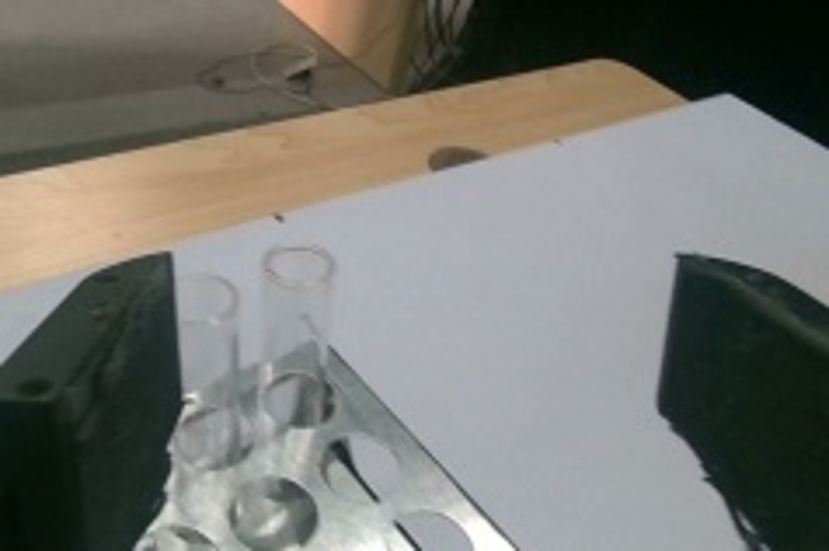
Operator: Planning a pinch grasp: is the test tube @ (297, 266) narrower than the 0.028 m finger gap?
Robot: Yes.
